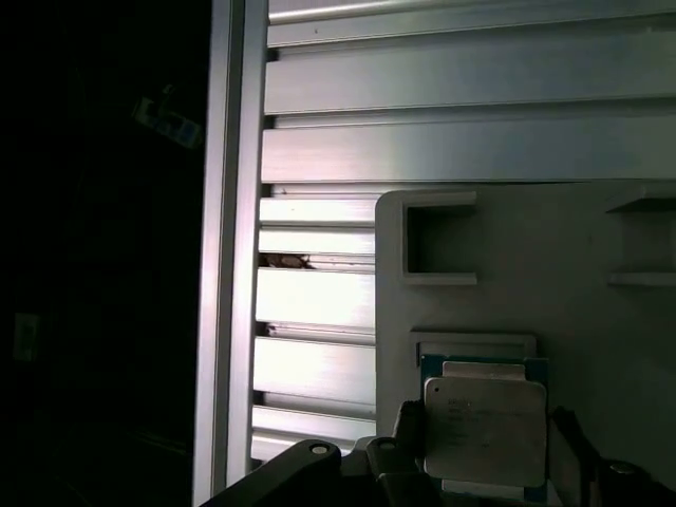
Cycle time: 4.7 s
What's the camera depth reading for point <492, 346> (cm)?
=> 18.4
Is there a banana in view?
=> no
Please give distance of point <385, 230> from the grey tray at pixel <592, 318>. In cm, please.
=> 9.9
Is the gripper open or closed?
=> open, around the chip
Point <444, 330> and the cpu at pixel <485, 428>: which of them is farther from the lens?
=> point <444, 330>
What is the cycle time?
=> 4.7 s
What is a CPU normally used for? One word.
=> computing
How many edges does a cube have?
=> 12 edges
